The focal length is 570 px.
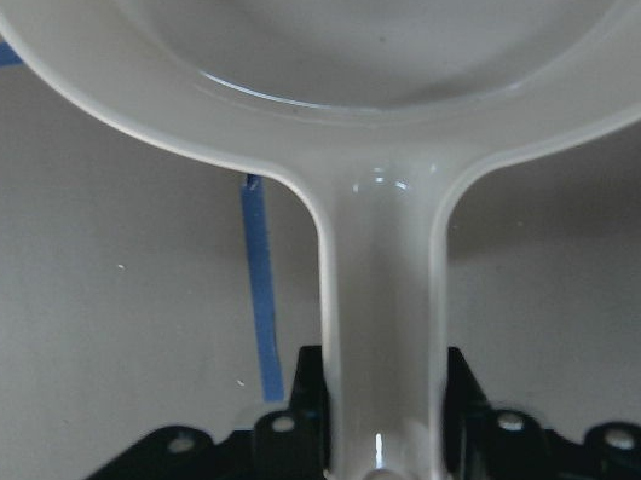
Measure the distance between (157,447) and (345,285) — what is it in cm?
6.2

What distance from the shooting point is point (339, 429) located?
0.468 feet

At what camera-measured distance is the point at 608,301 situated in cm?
24.1

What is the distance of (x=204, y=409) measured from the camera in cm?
26.2

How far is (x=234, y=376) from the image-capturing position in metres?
0.26

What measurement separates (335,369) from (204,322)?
126mm

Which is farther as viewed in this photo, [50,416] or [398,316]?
[50,416]

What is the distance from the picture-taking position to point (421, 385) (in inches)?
5.59

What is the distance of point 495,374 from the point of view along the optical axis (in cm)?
24.9

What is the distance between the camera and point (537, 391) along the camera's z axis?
0.25 metres

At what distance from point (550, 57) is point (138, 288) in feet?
0.63

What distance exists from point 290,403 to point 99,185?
0.16 meters

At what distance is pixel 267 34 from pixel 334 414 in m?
0.13

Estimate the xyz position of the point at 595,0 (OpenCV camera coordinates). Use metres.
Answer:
(0.085, -0.074, 0.172)

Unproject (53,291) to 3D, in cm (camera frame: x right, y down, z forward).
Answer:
(-12.1, 2.4, 26.0)

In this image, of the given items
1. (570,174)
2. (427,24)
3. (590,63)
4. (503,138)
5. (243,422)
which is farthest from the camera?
(243,422)

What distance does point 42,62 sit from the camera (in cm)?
14.5

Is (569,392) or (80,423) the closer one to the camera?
(569,392)

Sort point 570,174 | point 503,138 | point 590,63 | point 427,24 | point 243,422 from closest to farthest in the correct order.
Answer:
point 503,138 < point 590,63 < point 427,24 < point 570,174 < point 243,422

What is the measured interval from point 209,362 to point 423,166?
15.7 cm

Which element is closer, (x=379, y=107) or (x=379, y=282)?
(x=379, y=282)

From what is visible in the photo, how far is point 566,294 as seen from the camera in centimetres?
24.2

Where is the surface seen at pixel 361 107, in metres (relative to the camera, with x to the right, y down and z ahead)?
(0.014, -0.045, 0.191)
